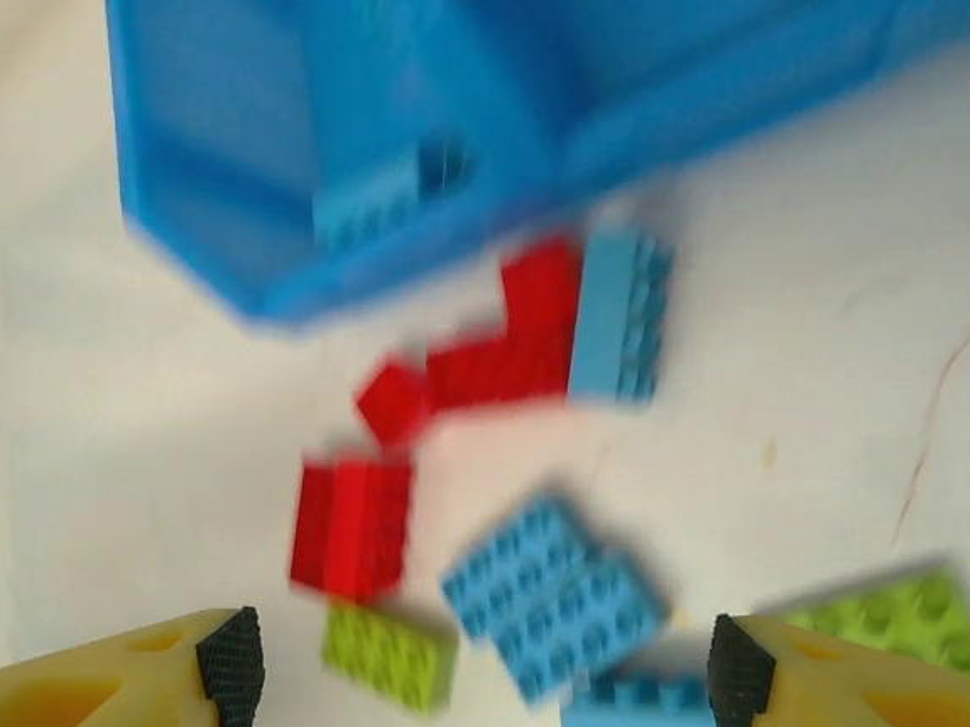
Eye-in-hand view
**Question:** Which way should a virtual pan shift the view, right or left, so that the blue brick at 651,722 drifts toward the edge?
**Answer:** Left.

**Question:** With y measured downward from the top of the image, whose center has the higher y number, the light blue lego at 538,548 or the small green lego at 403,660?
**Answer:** The small green lego.

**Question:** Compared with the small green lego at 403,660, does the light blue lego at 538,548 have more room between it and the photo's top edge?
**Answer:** No.

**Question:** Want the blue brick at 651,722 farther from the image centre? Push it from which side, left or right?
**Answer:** Left.

